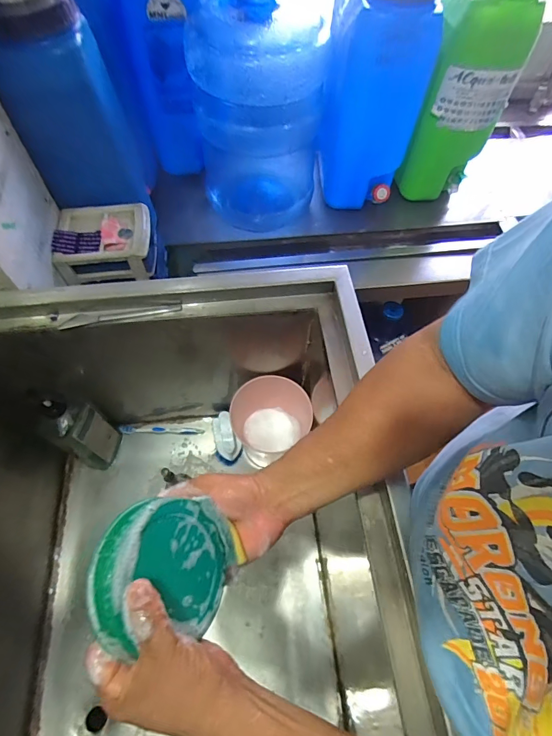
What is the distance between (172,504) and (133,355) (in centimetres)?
66.4

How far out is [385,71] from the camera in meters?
0.75

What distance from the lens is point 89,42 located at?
61.4cm

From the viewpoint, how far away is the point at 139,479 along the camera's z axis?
82.7cm

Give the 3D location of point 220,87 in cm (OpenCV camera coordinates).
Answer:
(-9.6, -48.1, 66.1)

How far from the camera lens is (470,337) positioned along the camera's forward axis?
0.28m

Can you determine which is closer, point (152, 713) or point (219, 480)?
point (152, 713)

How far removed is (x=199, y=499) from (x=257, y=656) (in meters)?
0.48

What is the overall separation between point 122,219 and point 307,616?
0.82 m

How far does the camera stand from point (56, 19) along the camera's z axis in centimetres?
55.0

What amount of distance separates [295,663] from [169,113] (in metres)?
1.13

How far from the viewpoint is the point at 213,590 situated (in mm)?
347

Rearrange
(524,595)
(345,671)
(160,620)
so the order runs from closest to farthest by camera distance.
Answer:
(524,595) → (160,620) → (345,671)

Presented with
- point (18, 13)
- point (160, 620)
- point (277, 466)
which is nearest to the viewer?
point (160, 620)

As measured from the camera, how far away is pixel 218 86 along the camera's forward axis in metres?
0.66

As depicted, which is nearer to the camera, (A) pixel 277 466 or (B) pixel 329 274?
(A) pixel 277 466

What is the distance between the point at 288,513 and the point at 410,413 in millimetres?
152

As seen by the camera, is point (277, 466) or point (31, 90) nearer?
point (277, 466)

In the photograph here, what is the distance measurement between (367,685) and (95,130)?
3.450 ft

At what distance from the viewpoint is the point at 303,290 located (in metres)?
0.56

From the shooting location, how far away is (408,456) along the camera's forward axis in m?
0.35

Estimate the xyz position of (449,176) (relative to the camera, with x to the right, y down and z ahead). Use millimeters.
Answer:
(424, -469, 943)

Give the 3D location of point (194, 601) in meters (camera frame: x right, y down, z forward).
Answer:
(-0.069, 0.199, 0.327)
